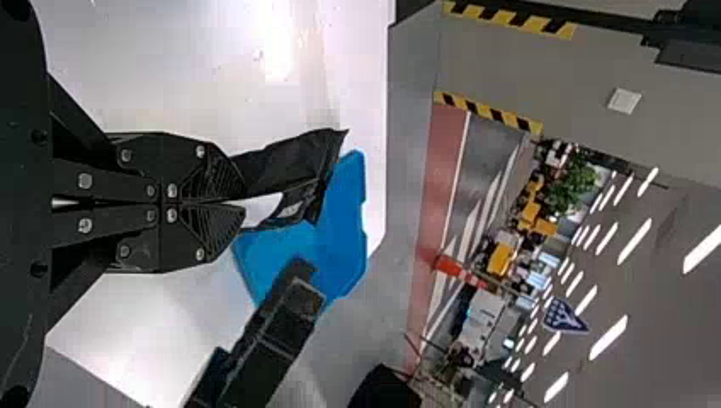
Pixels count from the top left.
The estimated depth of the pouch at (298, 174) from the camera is 0.35 meters.
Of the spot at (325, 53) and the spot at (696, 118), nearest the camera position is the spot at (325, 53).
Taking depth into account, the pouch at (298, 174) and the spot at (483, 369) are 8.25 meters apart.
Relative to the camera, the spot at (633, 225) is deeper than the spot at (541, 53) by 3.87 meters.
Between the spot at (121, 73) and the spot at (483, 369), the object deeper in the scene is the spot at (483, 369).
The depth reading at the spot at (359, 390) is 4.35 meters.
